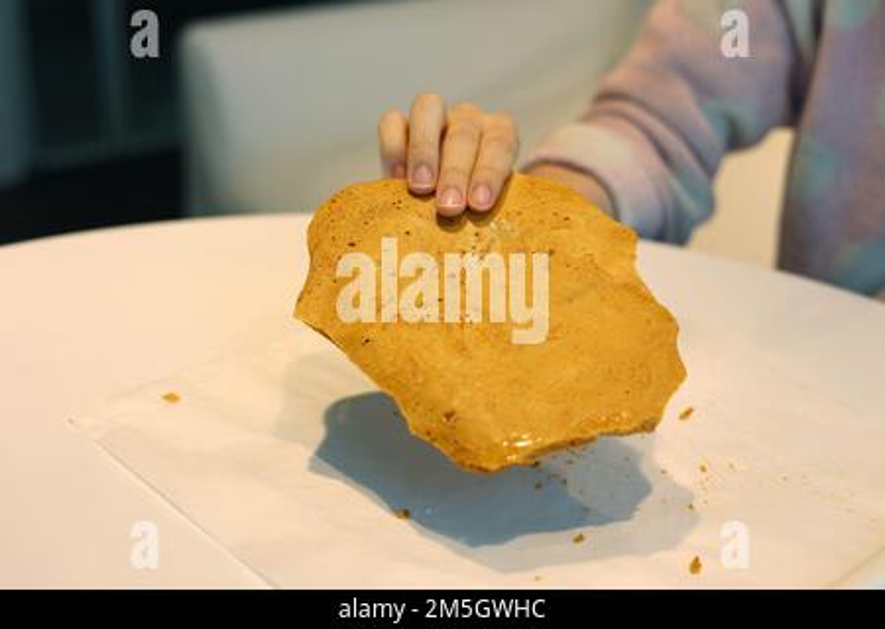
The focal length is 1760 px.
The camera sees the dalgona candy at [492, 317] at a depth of 862 mm.
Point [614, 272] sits 891 mm from the camera.
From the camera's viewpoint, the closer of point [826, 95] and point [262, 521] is point [262, 521].
